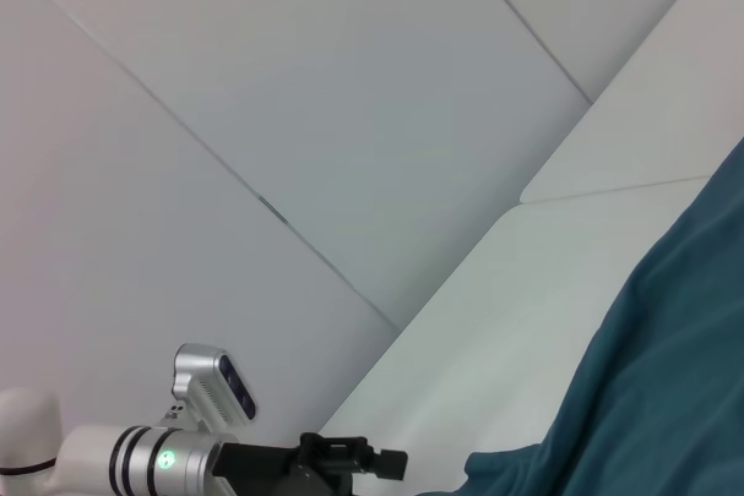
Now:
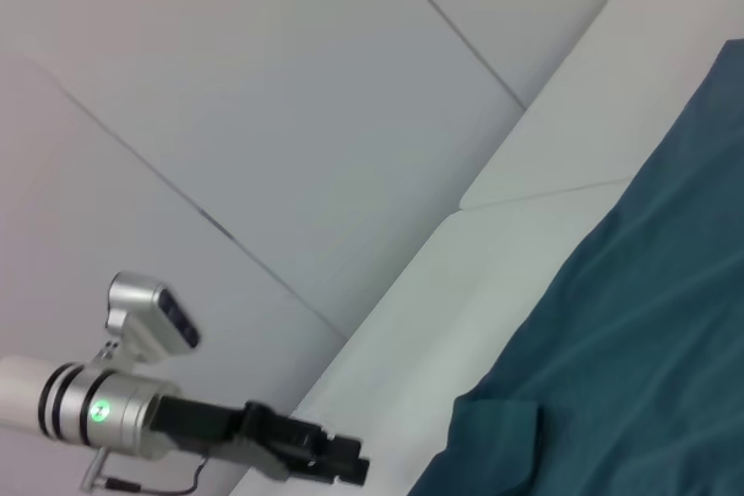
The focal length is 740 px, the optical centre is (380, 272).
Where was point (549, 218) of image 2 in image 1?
[618, 215]
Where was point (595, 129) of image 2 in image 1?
[667, 124]
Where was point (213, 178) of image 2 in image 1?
[274, 165]
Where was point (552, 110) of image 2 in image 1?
[620, 105]
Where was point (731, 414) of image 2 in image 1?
out of view
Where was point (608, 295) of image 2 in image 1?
[684, 296]
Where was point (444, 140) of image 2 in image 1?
[506, 133]
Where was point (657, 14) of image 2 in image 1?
[735, 7]
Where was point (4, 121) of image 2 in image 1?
[73, 104]
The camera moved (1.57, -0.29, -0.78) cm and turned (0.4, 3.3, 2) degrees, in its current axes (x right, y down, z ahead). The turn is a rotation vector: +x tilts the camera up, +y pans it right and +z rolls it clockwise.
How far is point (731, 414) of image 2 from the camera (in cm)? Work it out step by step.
In image 1: out of view, so can't triangulate
Depth by eye: about 37.6 cm
